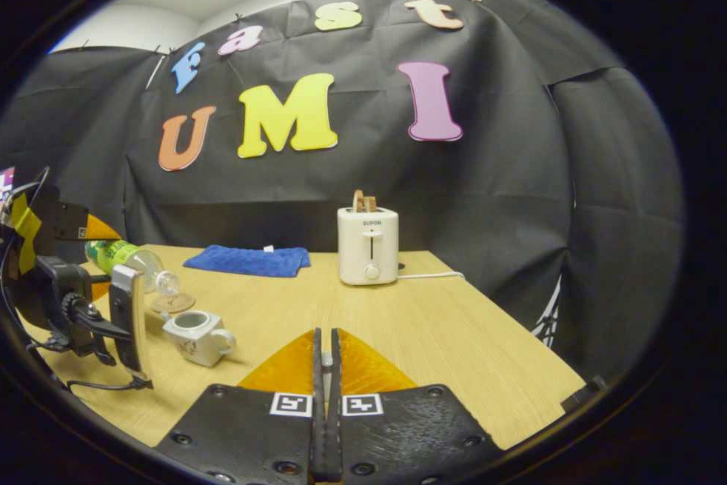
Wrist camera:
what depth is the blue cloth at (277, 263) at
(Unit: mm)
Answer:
609 millimeters
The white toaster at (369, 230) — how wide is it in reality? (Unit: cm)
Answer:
12.1 centimeters
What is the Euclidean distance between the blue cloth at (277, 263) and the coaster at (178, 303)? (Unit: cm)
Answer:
30.0 centimeters
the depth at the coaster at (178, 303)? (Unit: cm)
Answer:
35.0 centimeters
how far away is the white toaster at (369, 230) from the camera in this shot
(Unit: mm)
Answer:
453 millimeters
